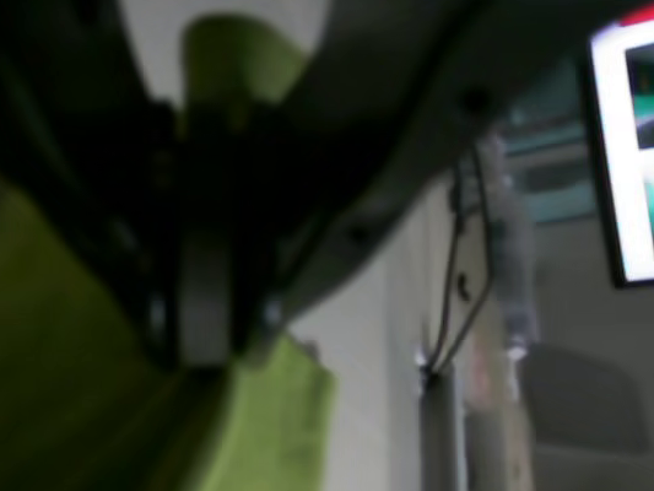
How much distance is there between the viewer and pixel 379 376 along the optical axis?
53.6 cm

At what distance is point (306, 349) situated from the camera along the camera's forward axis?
0.387 m

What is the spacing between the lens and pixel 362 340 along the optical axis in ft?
1.669

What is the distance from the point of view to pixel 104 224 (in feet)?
0.261

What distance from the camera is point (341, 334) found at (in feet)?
1.514

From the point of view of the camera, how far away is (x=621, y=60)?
28.44 inches

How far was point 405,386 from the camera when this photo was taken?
608 mm

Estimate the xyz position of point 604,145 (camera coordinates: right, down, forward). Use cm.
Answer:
(28.0, -10.1, 72.7)

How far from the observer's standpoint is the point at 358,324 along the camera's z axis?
50.8 centimetres

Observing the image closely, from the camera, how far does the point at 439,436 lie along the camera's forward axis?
64.7 centimetres
